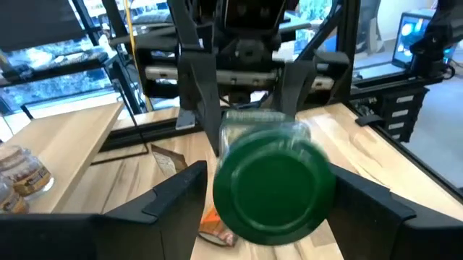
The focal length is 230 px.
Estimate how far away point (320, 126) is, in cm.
55.1
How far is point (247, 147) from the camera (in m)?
0.08
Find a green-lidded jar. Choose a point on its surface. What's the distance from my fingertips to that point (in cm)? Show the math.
Where the fingertips would meet: at (255, 173), depth ≈ 11.0 cm
Green-lidded jar: at (273, 191), depth ≈ 8.3 cm
Forward = object depth − fingertip depth = 8.3 − 11.0 = -2.7 cm
Right of the fingertips ≈ 0.4 cm
Down from the fingertips ≈ 0.2 cm
Distance = √(forward² + right² + down²) = √((-2.7)² + 0.4² + 0.2²) = 2.7 cm
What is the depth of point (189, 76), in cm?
18.3
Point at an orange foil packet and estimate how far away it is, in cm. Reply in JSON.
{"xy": [215, 233], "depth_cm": 34.4}
